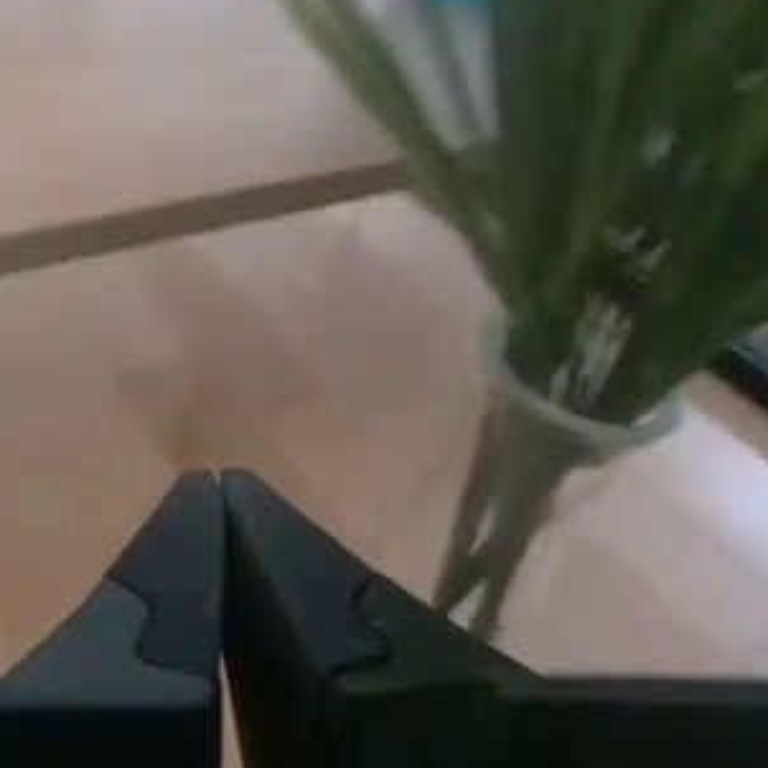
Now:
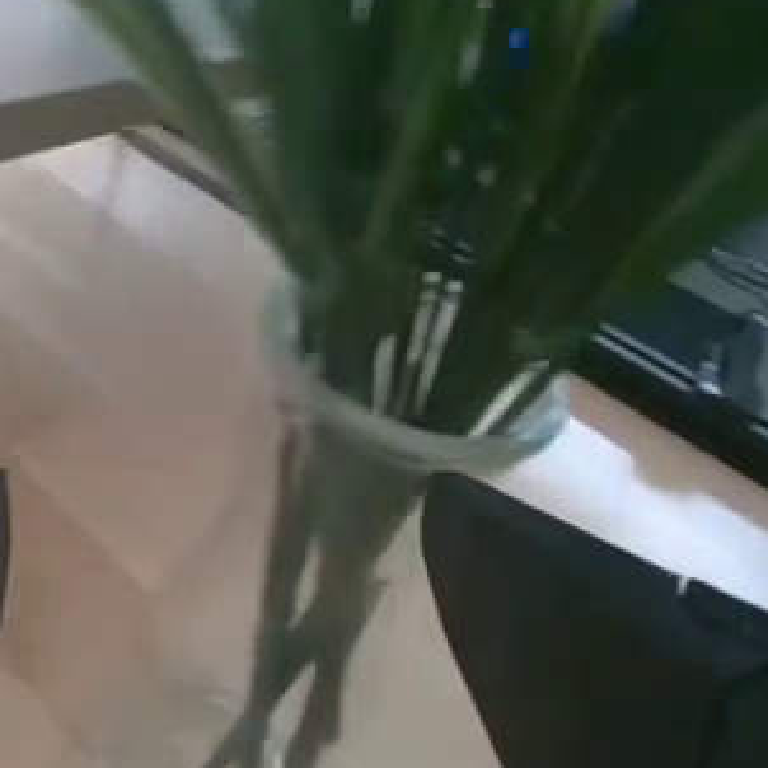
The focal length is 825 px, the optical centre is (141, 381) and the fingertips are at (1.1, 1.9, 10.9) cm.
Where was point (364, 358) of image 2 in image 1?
[547, 370]
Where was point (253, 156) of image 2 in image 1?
[485, 232]
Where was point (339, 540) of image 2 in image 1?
[513, 495]
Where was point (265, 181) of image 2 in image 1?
[491, 247]
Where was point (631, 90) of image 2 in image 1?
[733, 214]
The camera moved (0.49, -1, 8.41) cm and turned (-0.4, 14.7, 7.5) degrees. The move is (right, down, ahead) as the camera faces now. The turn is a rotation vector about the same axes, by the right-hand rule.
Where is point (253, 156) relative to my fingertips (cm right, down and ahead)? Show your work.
Same point in image 1: (485, 232)
Lens distortion: small
With the camera's turn undone = (485, 232) rotated by (0.4, -14.7, -7.5) degrees = (236, 208)
Disparity in y = 208 − 156 = 52 px
Pixels from centre = 208 − 381 = -173 px
Depth = (focal length × move down − pixels from centre × move ahead) ÷ disparity = (825 × (-1) − (-173) × 8.41) ÷ 52 = (-825 − (-1454.93)) ÷ 52 = 629.93 ÷ 52 = 12.1 cm
Right of the camera = (x − centre x) × depth ÷ focal length = (253 − 141) × 12.1 ÷ 825 = 1.6 cm
Down from the camera = (y − centre y) × depth ÷ focal length = (156 − 381) × 12.1 ÷ 825 = -3.3 cm
From the fingertips = (right, down, depth) − fingertips = (1.6, -3.3, 12.1) − (1.1, 1.9, 10.9) = (0.5, -5.2, 1.2) cm
Between the fingers? no
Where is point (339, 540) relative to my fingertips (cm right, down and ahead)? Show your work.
Same point in image 1: (513, 495)
Lens distortion: small
With the camera's turn undone = (513, 495) rotated by (0.4, -14.7, -7.5) degrees = (291, 448)
Disparity in y = 448 − 540 = -92 px
Pixels from centre = 448 − 381 = 67 px
Depth = (focal length × move down − pixels from centre × move ahead) ÷ disparity = (825 × (-1) − 67 × 8.41) ÷ (-92) = (-825 − 563.47) ÷ (-92) = -1388.47 ÷ (-92) = 15.1 cm
Right of the camera = (x − centre x) × depth ÷ focal length = (339 − 141) × 15.1 ÷ 825 = 3.6 cm
Down from the camera = (y − centre y) × depth ÷ focal length = (540 − 381) × 15.1 ÷ 825 = 2.9 cm
From the fingertips = (right, down, depth) − fingertips = (3.6, 2.9, 15.1) − (1.1, 1.9, 10.9) = (2.5, 1.0, 4.2) cm
Between the fingers? no
